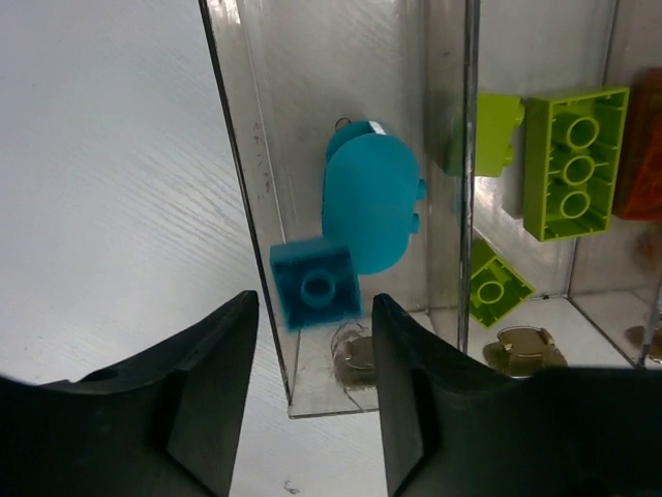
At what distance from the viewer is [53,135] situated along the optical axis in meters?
0.187

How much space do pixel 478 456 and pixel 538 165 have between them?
6.25 inches

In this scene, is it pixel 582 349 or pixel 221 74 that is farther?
pixel 582 349

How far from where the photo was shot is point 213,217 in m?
0.206

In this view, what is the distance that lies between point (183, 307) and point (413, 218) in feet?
0.457

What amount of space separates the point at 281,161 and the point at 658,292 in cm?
16.8

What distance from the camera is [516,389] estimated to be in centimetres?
4.0

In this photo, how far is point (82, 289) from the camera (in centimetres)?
22.5

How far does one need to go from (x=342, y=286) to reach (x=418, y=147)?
7.9 cm

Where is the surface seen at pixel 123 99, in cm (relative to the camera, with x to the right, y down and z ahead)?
(-9.1, -7.0, 18.0)

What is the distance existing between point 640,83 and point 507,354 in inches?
5.07

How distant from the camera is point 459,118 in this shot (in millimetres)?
133

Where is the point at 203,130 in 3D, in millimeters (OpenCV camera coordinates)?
(-57, -57, 187)

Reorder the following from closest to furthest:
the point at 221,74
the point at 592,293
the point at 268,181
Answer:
1. the point at 221,74
2. the point at 268,181
3. the point at 592,293

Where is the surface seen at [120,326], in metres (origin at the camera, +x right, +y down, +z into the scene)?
(-0.121, 0.042, 0.236)

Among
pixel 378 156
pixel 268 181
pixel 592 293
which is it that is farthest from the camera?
pixel 592 293

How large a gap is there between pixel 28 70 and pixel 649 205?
0.278m

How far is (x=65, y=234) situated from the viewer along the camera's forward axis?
0.687 feet

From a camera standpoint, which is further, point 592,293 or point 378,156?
point 592,293

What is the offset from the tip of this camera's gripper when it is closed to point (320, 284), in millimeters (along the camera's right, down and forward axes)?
(3, -6, 9)

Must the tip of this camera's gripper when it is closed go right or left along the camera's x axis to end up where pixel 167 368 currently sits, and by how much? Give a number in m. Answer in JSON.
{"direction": "left", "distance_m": 0.026}

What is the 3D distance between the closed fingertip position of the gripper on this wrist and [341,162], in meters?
0.056

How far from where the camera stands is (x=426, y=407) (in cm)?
6.5

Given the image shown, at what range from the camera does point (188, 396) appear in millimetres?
77

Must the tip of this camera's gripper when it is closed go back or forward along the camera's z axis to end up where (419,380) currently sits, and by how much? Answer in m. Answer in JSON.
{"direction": "back", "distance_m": 0.076}

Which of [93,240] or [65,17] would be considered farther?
[93,240]

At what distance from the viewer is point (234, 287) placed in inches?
8.84
